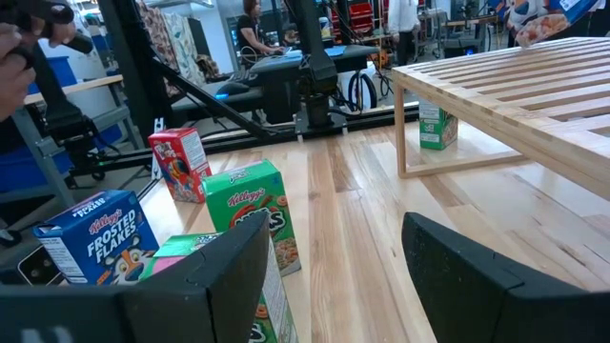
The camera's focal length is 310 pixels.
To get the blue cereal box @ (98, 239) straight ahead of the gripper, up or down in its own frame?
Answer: down
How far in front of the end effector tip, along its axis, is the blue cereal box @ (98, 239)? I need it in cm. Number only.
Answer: 14.3
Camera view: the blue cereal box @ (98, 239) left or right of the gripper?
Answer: left
